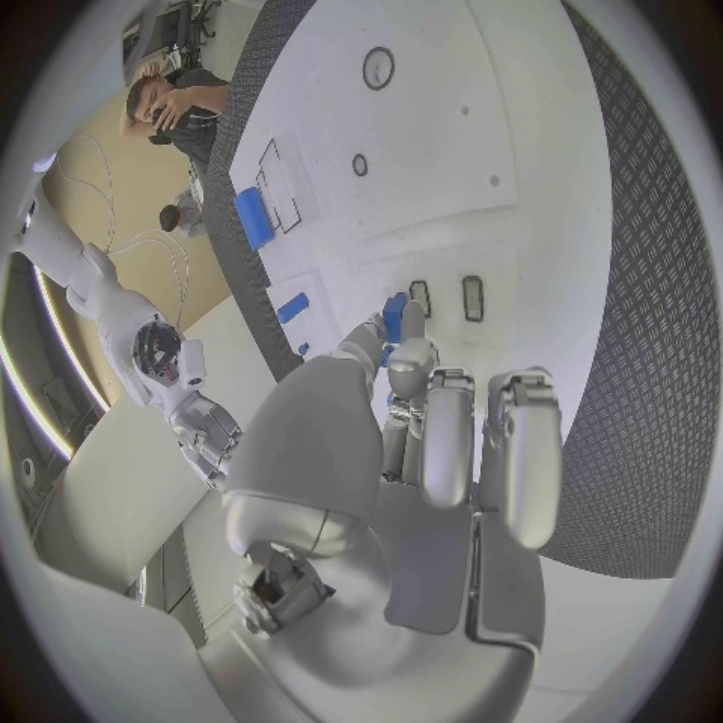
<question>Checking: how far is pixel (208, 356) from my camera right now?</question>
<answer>~1.11 m</answer>
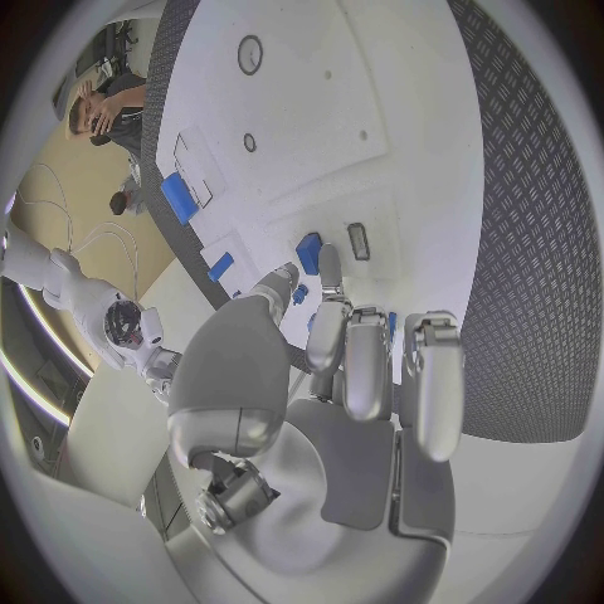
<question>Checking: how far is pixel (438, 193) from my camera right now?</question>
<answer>~0.07 m</answer>
